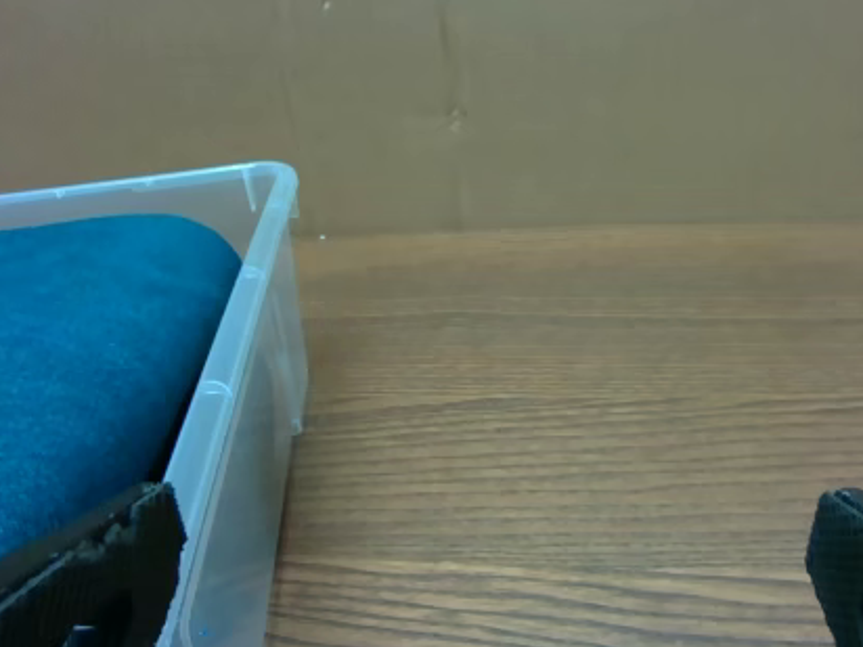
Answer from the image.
Query: I want to know the distance between the gripper fingertips and the cloth at (x=1, y=382). Tell me briefly.
Result: 0.194 meters in a straight line.
